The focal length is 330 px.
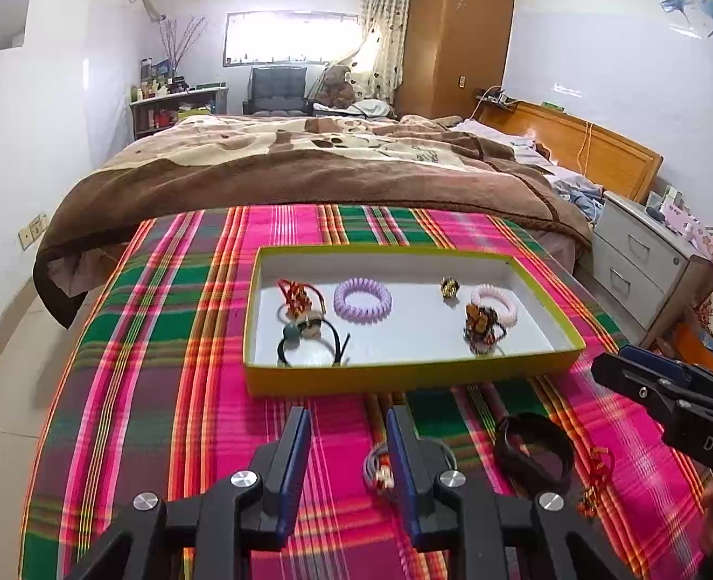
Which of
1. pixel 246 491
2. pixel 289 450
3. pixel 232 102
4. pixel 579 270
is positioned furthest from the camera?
pixel 232 102

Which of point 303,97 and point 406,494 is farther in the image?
point 303,97

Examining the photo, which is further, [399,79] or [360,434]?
[399,79]

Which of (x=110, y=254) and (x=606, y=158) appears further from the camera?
(x=606, y=158)

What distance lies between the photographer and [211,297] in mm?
285

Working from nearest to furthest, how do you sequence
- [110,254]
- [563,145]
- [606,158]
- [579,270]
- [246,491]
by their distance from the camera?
[246,491]
[110,254]
[579,270]
[606,158]
[563,145]

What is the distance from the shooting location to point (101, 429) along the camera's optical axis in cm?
15.9

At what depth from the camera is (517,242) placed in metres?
0.473

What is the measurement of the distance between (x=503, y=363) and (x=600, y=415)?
120mm

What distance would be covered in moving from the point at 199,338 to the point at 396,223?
1.015ft

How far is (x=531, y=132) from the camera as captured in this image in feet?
5.474

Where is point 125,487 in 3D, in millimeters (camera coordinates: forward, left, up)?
(133, 137, -111)

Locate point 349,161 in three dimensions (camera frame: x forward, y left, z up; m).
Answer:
(0.920, 0.018, 0.378)

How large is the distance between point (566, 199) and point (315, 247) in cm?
125.1

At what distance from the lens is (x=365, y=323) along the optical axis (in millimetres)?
276

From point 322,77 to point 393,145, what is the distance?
1768 mm

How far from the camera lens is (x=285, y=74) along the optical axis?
7.563 ft

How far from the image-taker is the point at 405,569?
0.406 ft

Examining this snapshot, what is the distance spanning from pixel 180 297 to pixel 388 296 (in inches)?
7.65

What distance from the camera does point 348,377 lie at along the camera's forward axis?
201 mm

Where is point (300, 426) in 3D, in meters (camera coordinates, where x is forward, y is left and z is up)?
(0.101, 0.018, -0.044)

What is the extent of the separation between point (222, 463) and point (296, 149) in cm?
96.8

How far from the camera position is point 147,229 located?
38.9 centimetres
